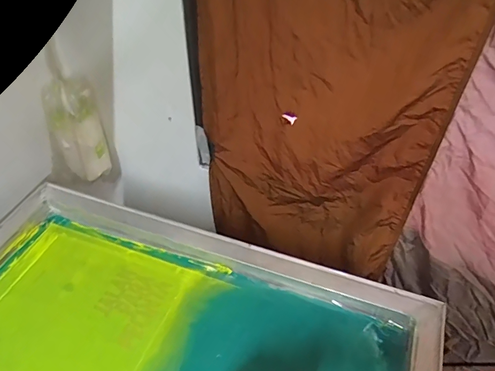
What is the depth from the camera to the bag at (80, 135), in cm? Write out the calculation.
Opposite edges: (61, 78), (90, 181)
Actual size parallel to the image plane ≈ 23.2 cm
Size in pixels = √((90 − 61)² + (181 − 78)²) = 107 px
Focal length ≈ 400 px
Depth = focal length × actual size ÷ size in pixels = 400 × 23.2 ÷ 107 = 86.7 cm
